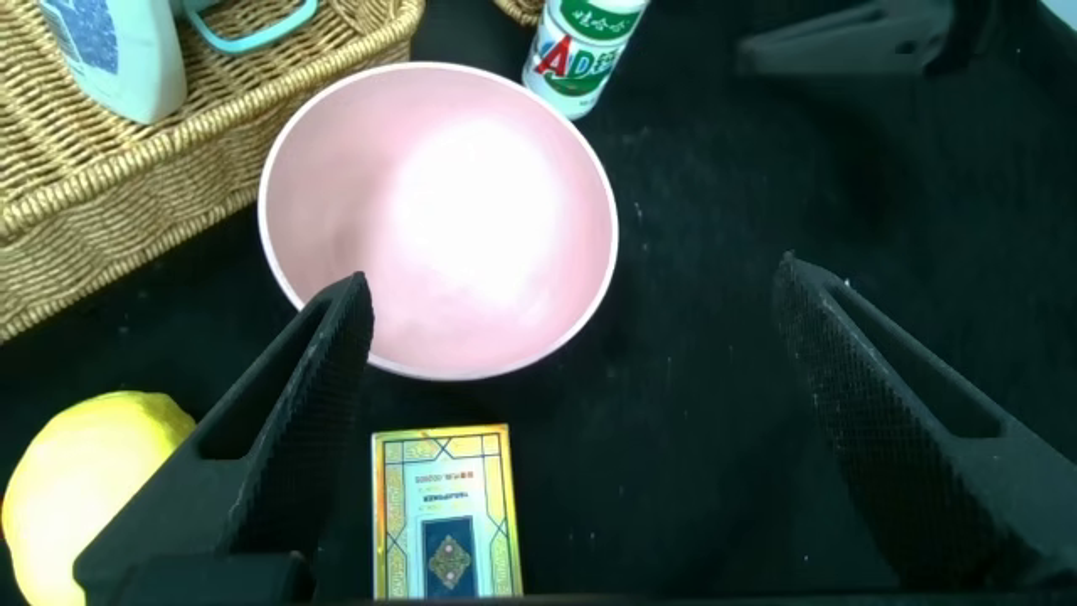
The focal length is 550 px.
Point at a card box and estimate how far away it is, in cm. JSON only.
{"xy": [441, 515], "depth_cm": 23.1}
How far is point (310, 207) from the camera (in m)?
0.242
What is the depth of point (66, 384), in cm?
22.9
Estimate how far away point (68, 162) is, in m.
0.256
